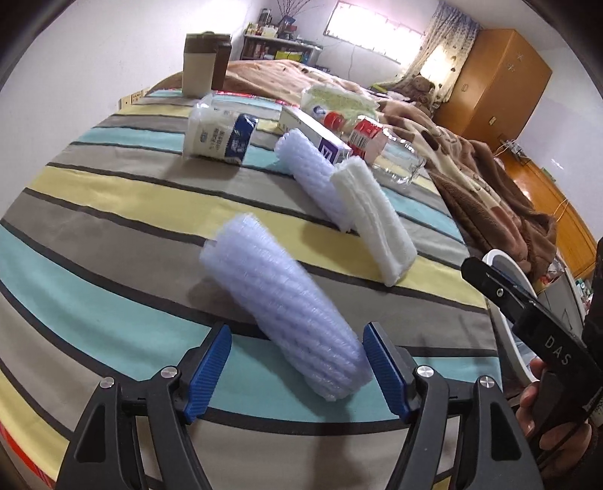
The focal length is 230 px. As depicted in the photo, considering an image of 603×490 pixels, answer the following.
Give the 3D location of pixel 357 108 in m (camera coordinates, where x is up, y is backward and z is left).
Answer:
(0.274, -0.331, -0.103)

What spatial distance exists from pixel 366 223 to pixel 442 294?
0.352ft

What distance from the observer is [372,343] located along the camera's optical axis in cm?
10.2

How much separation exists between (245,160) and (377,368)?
0.22 m

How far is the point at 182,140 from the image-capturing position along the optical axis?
0.706 ft

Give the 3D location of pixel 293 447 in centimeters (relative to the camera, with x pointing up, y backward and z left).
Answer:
(-9.4, -9.1, 0.3)

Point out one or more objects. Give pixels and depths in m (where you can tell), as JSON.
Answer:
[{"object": "small milk bottle", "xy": [219, 138], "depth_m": 0.172}, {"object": "pale blue foam net sleeve", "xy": [281, 307]}]

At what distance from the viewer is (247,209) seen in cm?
17.8

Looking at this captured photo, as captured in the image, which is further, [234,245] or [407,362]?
[234,245]

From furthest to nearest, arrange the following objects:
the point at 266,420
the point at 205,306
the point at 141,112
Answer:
the point at 141,112 > the point at 205,306 > the point at 266,420

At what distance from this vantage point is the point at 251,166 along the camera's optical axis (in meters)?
0.21

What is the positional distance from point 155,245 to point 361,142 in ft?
0.87

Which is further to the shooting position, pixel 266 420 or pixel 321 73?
pixel 321 73

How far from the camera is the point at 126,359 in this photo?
3.58 inches

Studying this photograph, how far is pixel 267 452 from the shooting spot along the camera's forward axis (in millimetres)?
86

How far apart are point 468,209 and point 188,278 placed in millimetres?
644

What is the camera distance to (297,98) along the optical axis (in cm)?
54.0

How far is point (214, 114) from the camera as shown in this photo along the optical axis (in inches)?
6.49
